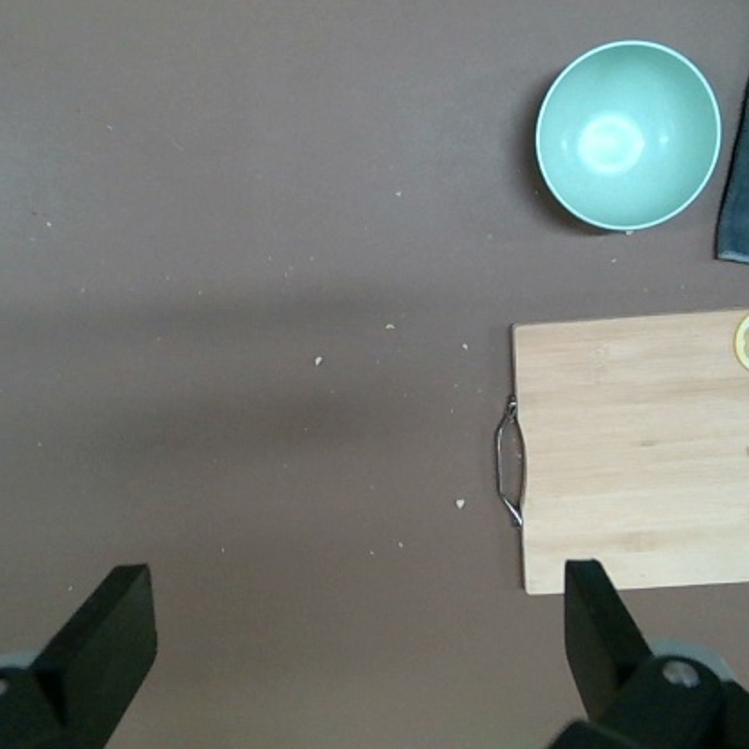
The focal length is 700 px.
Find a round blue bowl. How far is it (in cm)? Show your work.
Location: (628, 130)
Edges: (544, 177), (712, 93)
Apparent span = √((712 − 544)² + (177 − 93)²) = 188 px
Physical span ≈ 13.4 cm
Depth = focal length × physical span / apparent span = 700 × 13.4 / 188 = 49.9 cm
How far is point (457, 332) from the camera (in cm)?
57.8
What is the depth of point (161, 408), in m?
0.59
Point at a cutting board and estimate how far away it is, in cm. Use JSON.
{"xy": [665, 455], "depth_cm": 57.9}
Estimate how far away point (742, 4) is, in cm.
53.7
